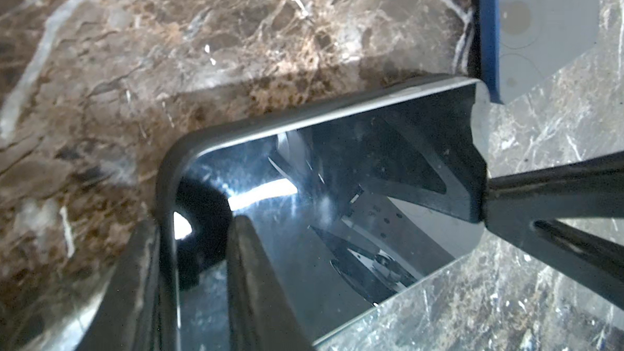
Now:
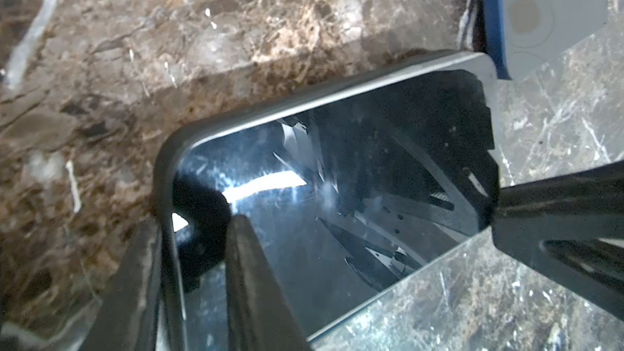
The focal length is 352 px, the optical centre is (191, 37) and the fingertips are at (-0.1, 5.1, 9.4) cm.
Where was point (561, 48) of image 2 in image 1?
[551, 69]
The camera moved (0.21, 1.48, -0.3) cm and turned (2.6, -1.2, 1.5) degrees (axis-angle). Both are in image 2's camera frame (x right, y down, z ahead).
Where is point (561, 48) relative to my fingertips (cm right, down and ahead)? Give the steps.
Same point in image 1: (551, 69)
Lens distortion: small
Corrected for the turn = (551, 69) rotated by (-2.6, 1.2, -1.5) degrees = (569, 76)
Disparity in y = 76 − 48 = 28 px
Pixels from centre = 76 − 37 = 39 px
Depth = (focal length × move down − pixels from centre × move ahead) ÷ disparity = (352 × 1.48 − 39 × (-0.3)) ÷ 28 = (520.96 − (-11.7)) ÷ 28 = 532.66 ÷ 28 = 19.0 cm
Right of the camera = (x − centre x) × depth ÷ focal length = (561 − 191) × 19.0 ÷ 352 = 20.0 cm
Down from the camera = (y − centre y) × depth ÷ focal length = (48 − 37) × 19.0 ÷ 352 = 0.6 cm
Offset = (right, down, depth) − fingertips = (20.0, 0.6, 19.0) − (-0.1, 5.1, 9.4) = (20.1, -4.5, 9.6) cm
Would the fingertips close on that exact spot? no
